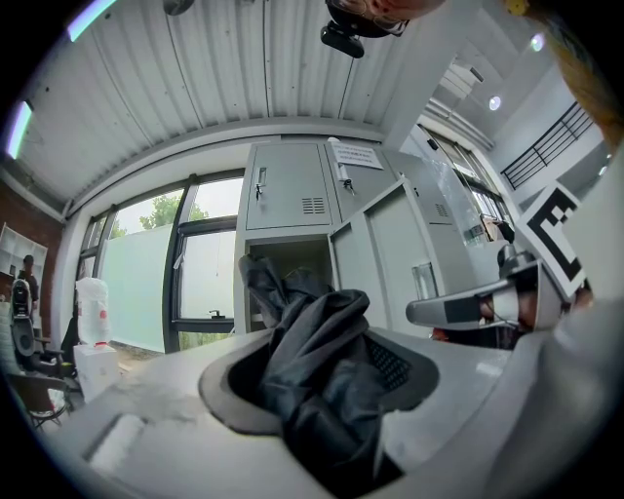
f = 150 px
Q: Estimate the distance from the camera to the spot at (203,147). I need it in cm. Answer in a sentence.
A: The distance between the lens and the spot at (203,147) is 107.4 cm.
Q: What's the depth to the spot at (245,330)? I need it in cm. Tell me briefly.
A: The camera depth at the spot at (245,330) is 31.7 cm.
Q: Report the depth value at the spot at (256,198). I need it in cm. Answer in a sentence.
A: In camera coordinates, the spot at (256,198) has a depth of 42.7 cm.
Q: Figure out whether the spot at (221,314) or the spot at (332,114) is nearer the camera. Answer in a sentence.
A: In the depth comparison of the spot at (332,114) and the spot at (221,314), the closer one is the spot at (221,314).
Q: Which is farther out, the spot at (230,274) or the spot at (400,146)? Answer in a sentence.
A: Between the spot at (230,274) and the spot at (400,146), the object deeper in the scene is the spot at (400,146).
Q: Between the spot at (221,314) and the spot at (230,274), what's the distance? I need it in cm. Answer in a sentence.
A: A straight line from the spot at (221,314) to the spot at (230,274) would be 30.8 cm long.
